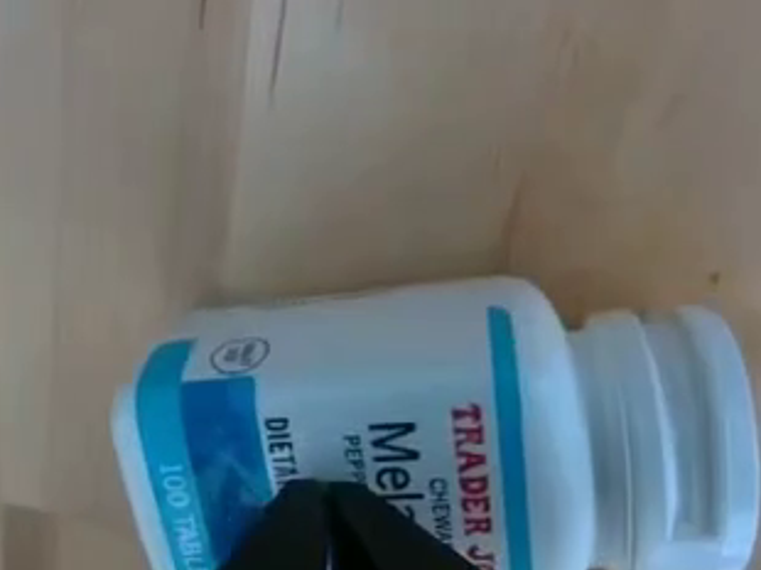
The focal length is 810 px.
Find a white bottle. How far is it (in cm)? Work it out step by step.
Pixel: (556, 443)
Endpoints: (116, 448), (757, 448)
Size in the image = 757 - 116 = 641 px
True size: about 8.7 cm
Distance = focal length * true size / size in the image = 810 * 8.7 / 641 = 11.0 cm
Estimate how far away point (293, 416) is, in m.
0.108
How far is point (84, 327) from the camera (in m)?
0.149
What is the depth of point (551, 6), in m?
0.113
